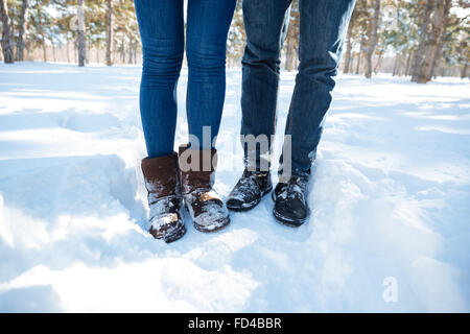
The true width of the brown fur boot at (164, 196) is 10.7 centimeters.
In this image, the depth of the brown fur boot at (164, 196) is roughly 105.9 centimeters.
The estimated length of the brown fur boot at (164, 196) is 29.0 centimeters.
